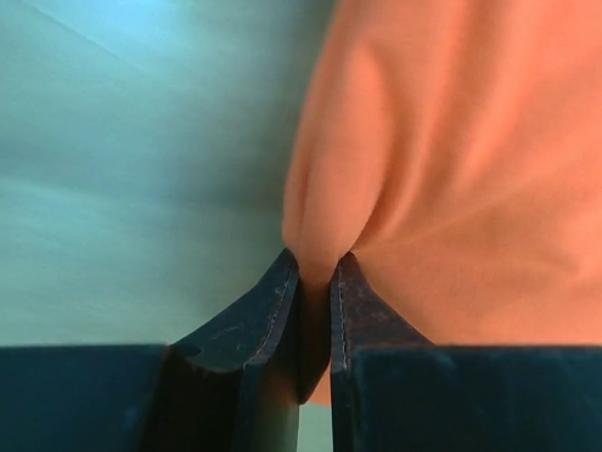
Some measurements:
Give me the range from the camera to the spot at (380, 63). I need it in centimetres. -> 11.5
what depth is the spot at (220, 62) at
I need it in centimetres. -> 12.6
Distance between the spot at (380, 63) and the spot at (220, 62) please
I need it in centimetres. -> 4.2
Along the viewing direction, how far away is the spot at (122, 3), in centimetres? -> 11.8
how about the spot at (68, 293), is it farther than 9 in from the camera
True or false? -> False.
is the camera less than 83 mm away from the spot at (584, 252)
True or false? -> False.
